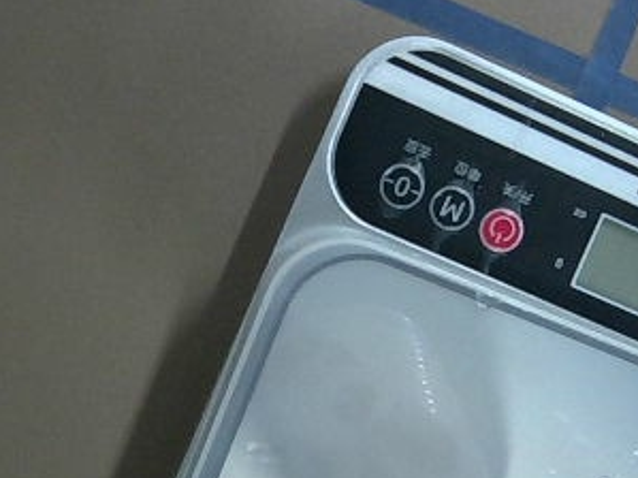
Q: What's the distance from my viewpoint to the point at <103, 383>?
A: 0.271 meters
Q: Find the depth of the point at <205, 380>.
A: 0.275 meters
Q: The point at <54, 297> is how far from the camera?
A: 0.268 meters
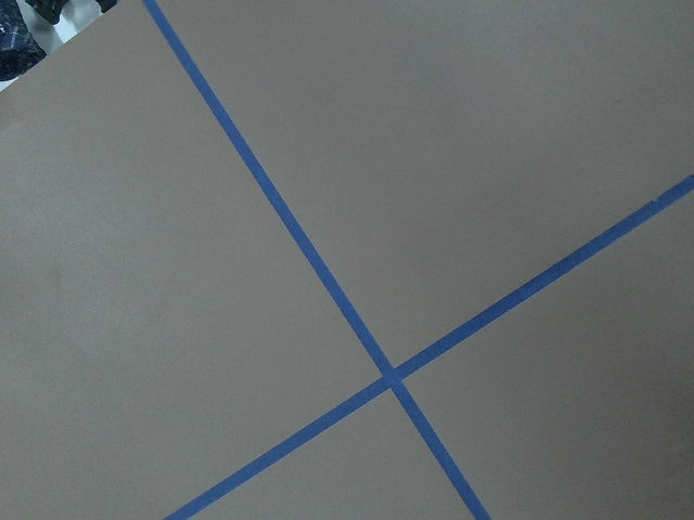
Q: What's the distance from my viewpoint to the point at <428, 236>?
A: 0.395 meters
Q: Find the depth of the point at <457, 441>.
A: 0.380 meters
Q: The point at <410, 170> is how far from the camera?
A: 0.400 meters
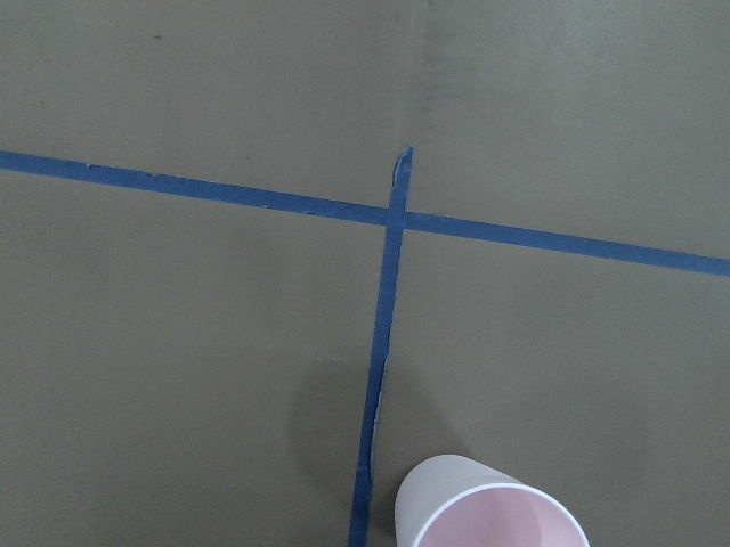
Q: What's the distance from my viewpoint to the point at <554, 433>?
A: 0.299 meters
Q: Find the depth of the point at <657, 487>.
A: 0.303 meters
Q: The point at <338, 143> is how far from the camera?
A: 0.297 meters
